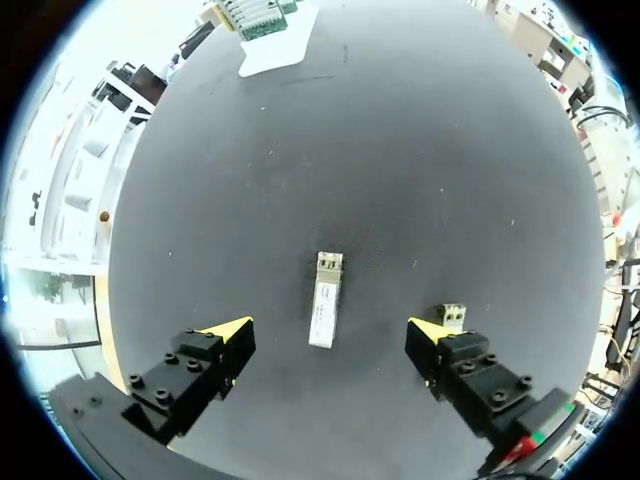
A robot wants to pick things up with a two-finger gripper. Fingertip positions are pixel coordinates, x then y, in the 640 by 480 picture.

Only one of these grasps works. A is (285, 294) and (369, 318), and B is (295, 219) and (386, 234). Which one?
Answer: A

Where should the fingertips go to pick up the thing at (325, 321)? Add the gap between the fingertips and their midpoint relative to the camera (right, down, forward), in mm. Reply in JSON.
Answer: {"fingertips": [[297, 296], [357, 305]], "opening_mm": 37, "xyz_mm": [-2, 35, 125]}

